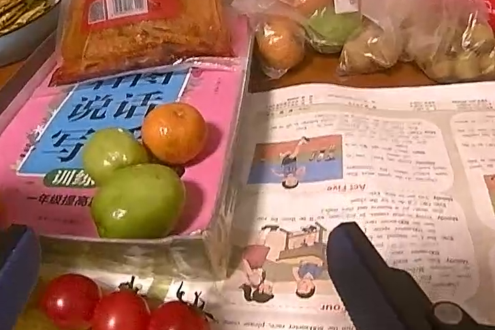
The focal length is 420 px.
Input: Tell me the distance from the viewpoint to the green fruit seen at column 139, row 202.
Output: 20.8 cm
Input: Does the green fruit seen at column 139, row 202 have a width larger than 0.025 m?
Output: Yes
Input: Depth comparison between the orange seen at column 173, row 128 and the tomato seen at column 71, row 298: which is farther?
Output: The orange
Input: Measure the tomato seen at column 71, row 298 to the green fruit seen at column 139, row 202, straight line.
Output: 6.0 cm
